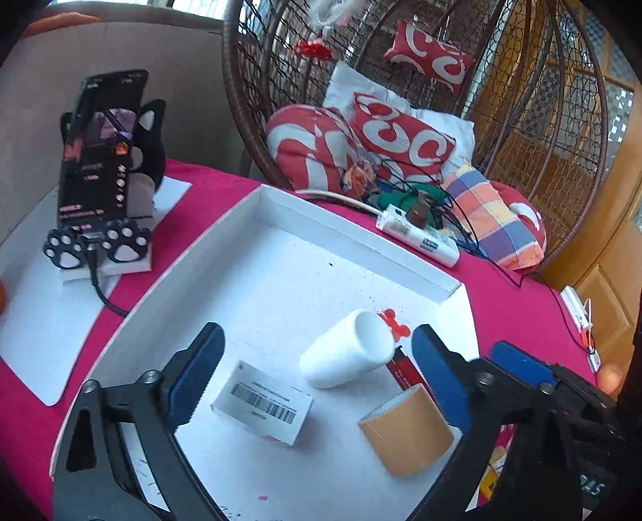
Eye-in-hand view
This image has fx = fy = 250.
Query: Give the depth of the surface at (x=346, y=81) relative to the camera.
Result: 61.5 centimetres
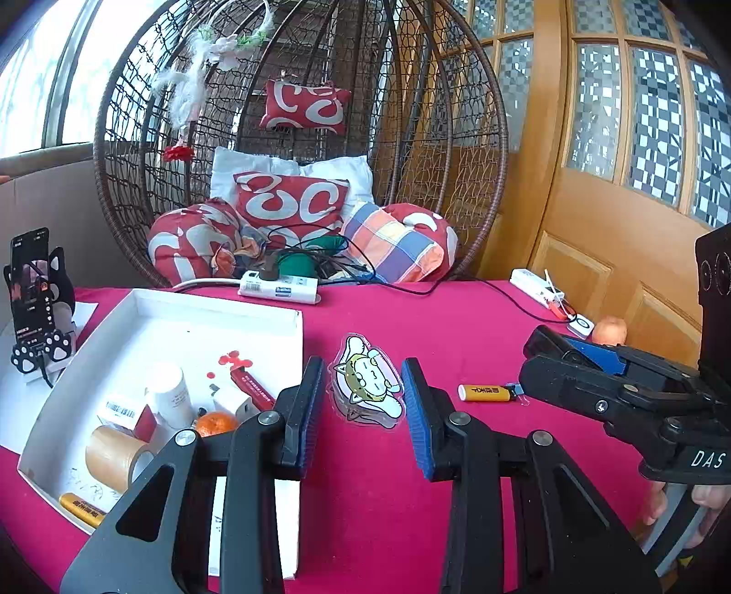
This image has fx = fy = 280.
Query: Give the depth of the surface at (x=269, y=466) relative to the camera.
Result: 6.3 centimetres
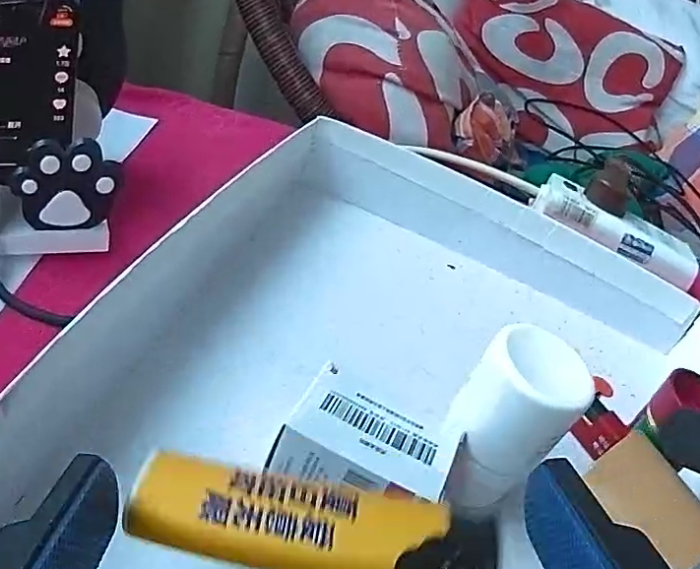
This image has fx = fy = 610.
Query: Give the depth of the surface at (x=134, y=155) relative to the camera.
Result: 32.0 centimetres
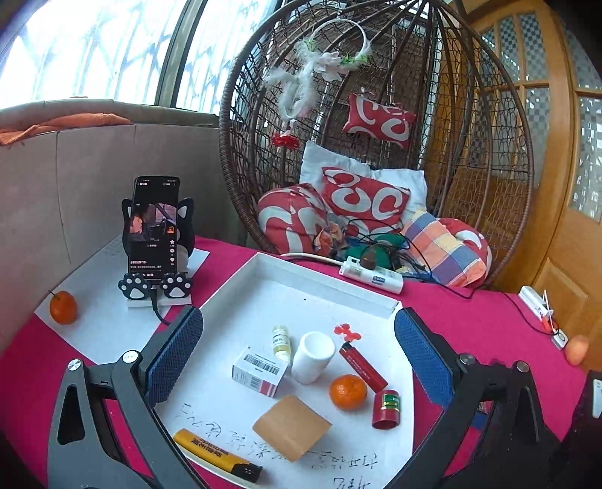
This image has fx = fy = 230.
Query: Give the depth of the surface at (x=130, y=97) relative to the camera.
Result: 44.2 centimetres
